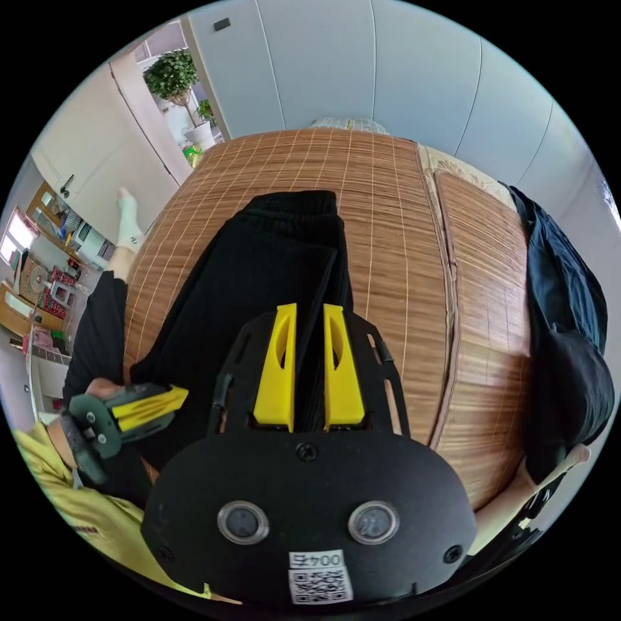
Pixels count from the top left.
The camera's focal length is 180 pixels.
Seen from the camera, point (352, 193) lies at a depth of 35 cm.
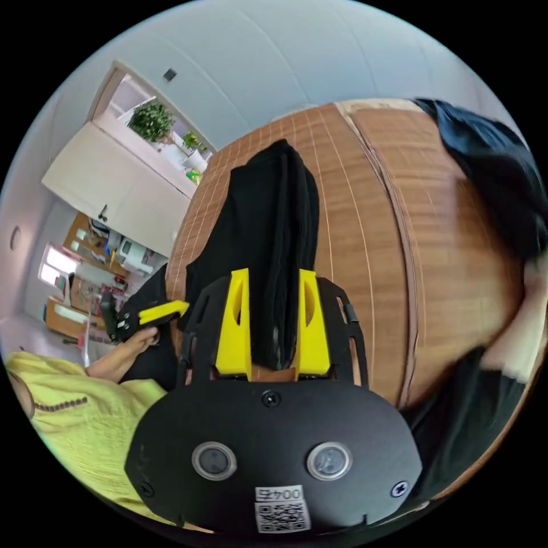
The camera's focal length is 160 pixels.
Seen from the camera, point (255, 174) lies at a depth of 42 cm.
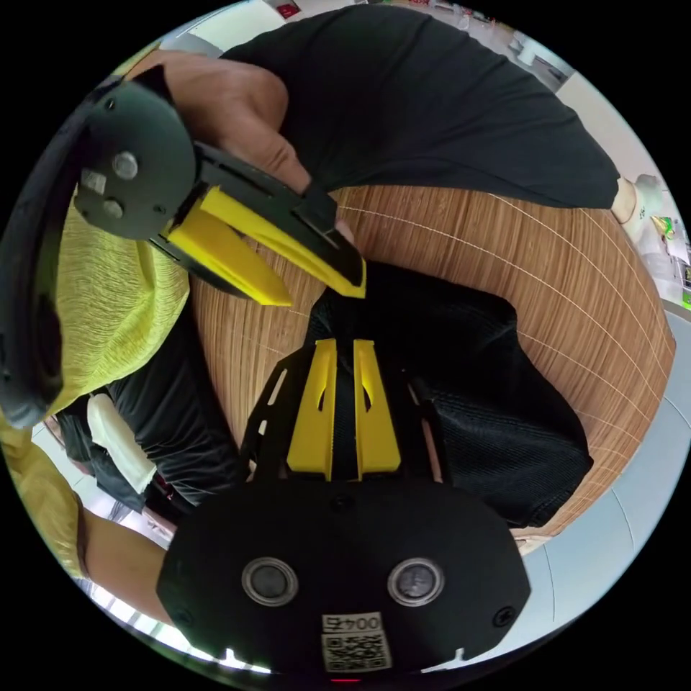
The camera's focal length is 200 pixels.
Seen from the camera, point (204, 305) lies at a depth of 29 cm.
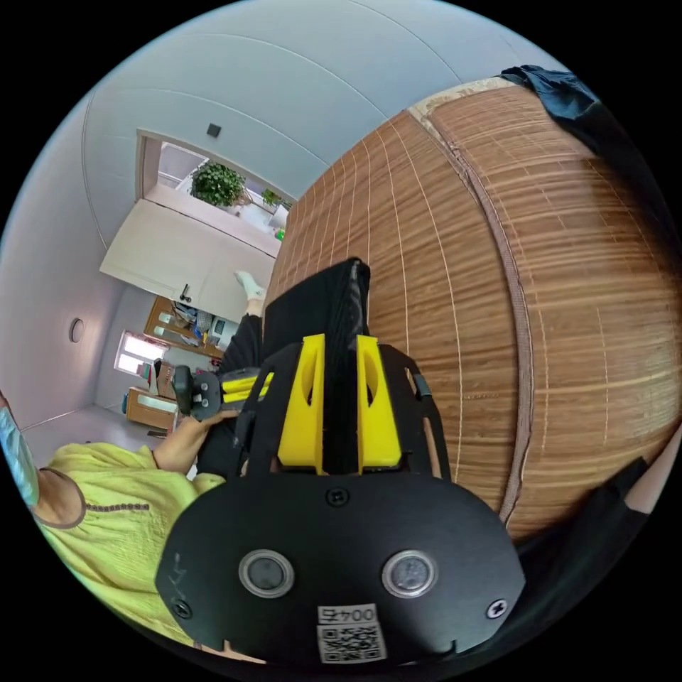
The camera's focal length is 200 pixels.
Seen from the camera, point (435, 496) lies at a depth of 4 cm.
